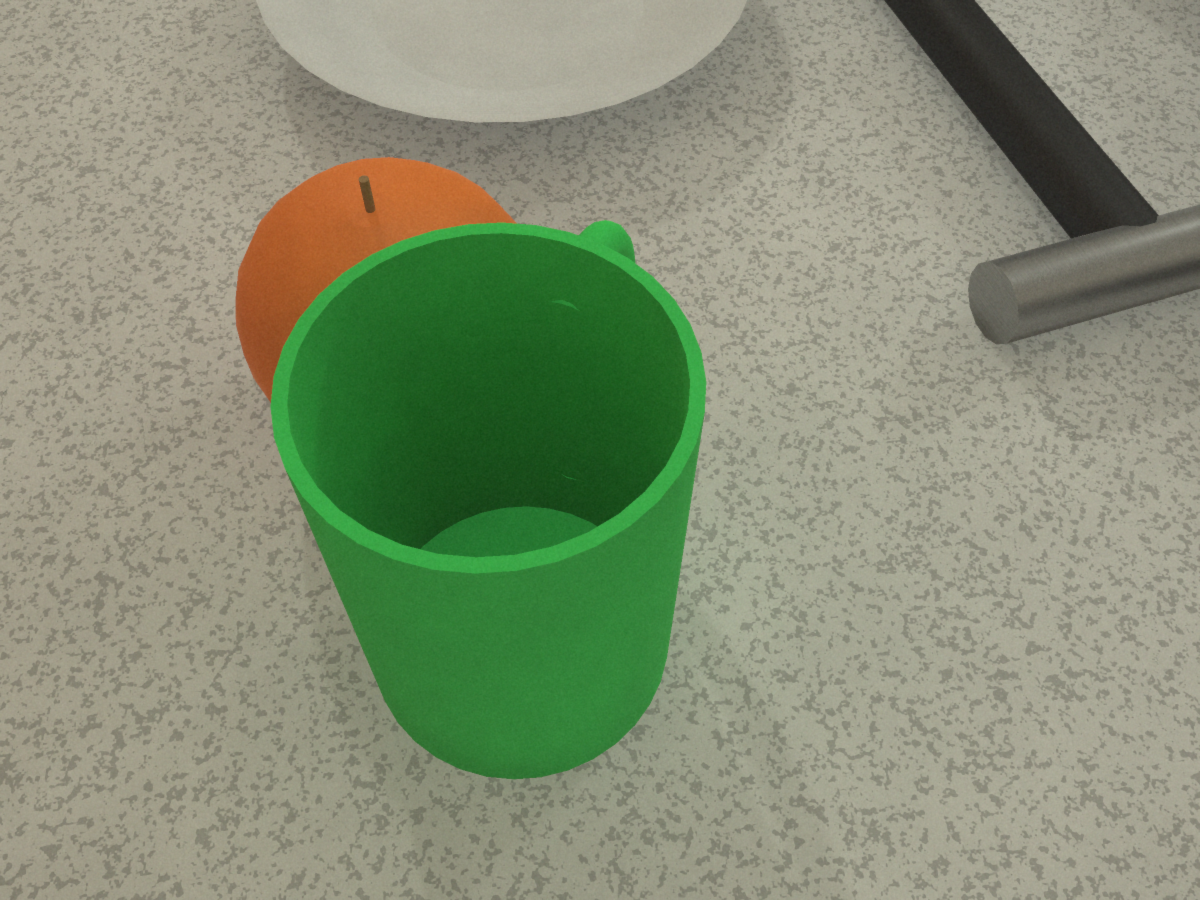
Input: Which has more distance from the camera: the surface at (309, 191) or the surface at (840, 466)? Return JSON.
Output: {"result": "surface at (840, 466)"}
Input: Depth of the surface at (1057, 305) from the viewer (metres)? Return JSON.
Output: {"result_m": 0.339}
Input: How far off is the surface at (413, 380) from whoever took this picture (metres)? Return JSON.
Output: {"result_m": 0.254}
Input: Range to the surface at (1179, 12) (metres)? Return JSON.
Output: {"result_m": 0.452}
